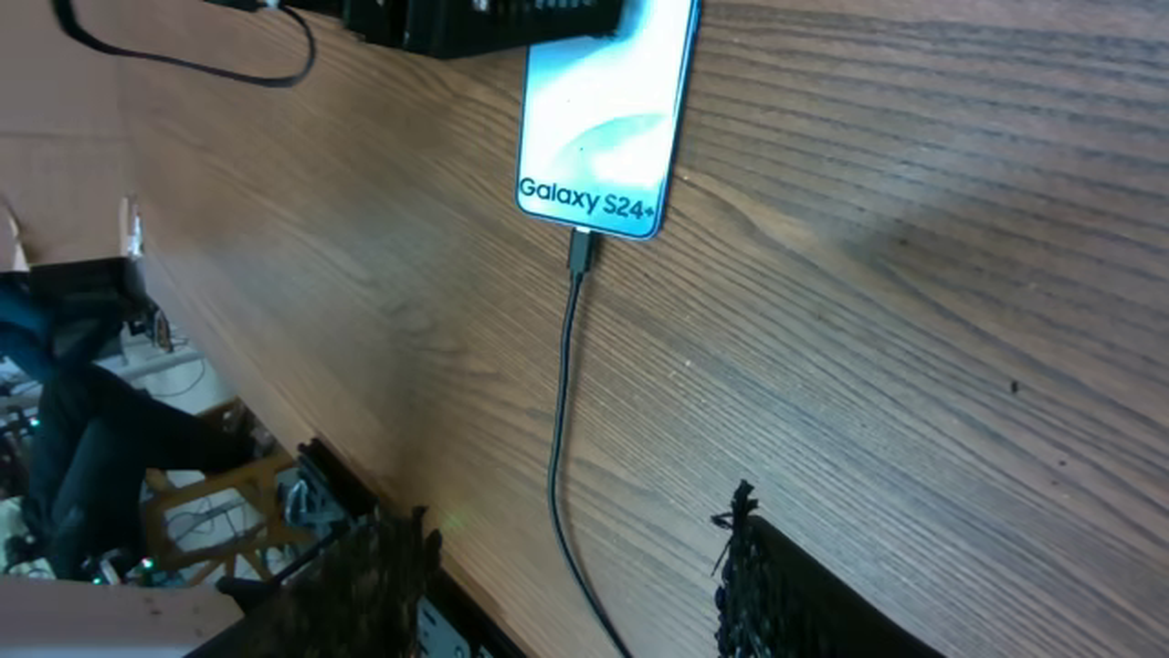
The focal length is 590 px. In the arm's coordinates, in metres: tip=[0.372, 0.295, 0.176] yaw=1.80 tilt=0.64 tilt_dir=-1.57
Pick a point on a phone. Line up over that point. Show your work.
Phone: at (607, 81)
Where the gripper would land: (849, 306)
Offset right in the picture ≈ -0.113 m
Offset up in the picture ≈ 0.089 m
Picture right, in the arm's axes = (cos(yaw), sin(yaw)) = (cos(1.80), sin(1.80)) = (-0.227, 0.974)
Picture up, in the arm's axes = (-sin(yaw), cos(yaw)) = (-0.974, -0.227)
Move = offset right · picture right + offset up · picture up = -0.113 · (-0.227, 0.974) + 0.089 · (-0.974, -0.227) = (-0.061, -0.130) m
Target = tip + move = (0.372, 0.295) + (-0.061, -0.130) = (0.311, 0.165) m
Length of the move = √((-0.061)² + (-0.130)²) = 0.144 m
Lined up before the move (within 0.02 m)? 0.144 ≥ 0.02, so no
